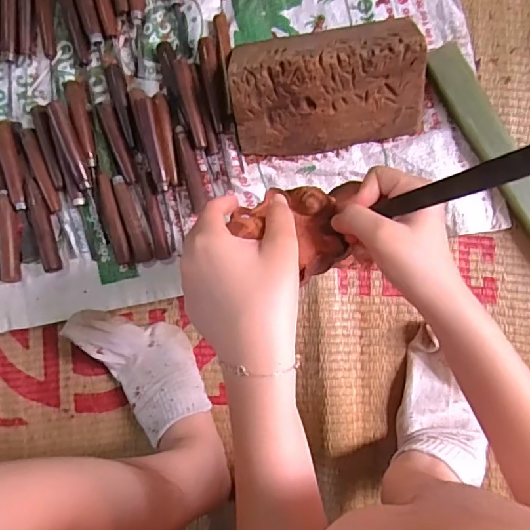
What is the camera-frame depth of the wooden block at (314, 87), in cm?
52.7
